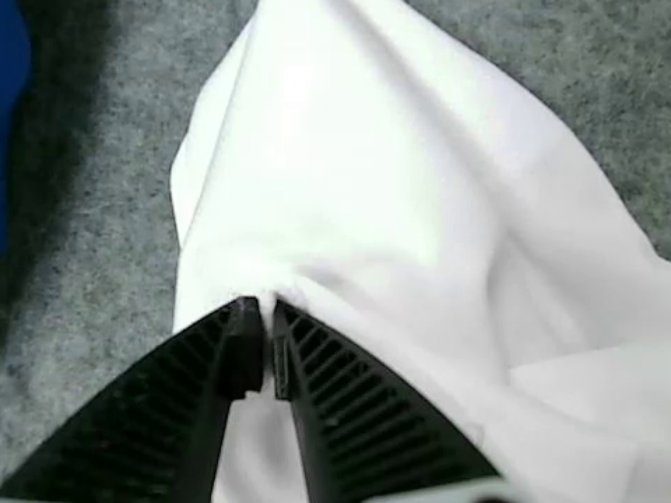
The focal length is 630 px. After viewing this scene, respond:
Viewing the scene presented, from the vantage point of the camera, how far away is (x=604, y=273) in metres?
0.132

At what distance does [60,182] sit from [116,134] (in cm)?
1.7

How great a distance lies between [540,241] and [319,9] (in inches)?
2.52

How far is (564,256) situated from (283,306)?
0.057 m

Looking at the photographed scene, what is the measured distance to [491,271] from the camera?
0.128m

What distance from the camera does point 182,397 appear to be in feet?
0.316

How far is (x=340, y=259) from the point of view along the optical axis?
127 mm

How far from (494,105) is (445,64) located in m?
0.013

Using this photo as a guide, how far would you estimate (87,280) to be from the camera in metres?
0.140

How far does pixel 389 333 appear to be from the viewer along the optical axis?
0.416 feet

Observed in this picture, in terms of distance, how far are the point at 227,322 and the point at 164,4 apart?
0.075 metres

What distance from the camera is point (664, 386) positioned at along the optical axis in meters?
0.131

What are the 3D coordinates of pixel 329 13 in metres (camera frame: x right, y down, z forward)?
(-0.001, -0.047, 0.124)

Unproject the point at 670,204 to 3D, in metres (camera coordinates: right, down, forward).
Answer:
(0.072, -0.010, 0.143)

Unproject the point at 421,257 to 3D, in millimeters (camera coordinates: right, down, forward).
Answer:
(17, 1, 125)

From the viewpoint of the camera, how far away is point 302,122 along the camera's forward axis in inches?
4.94

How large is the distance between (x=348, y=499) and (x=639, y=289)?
81 mm

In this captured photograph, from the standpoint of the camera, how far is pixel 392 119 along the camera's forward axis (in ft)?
0.407
